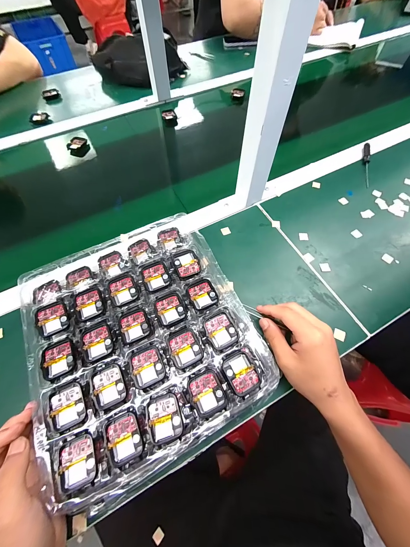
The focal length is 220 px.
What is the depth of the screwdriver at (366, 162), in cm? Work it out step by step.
Edges: (368, 142), (366, 187)
True span parallel to the image plane ≈ 10.0 cm
Span in pixels = √((368 − 366)² + (187 − 142)²) = 45 px
Depth = focal length × true span / span in pixels = 220 × 10.0 / 45 = 48.9 cm
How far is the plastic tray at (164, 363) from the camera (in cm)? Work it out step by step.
Edges: (34, 448), (271, 352)
True span parallel to the image plane ≈ 34.2 cm
Span in pixels = √((271 − 34)² + (448 − 352)²) = 256 px
Depth = focal length × true span / span in pixels = 220 × 34.2 / 256 = 29.4 cm
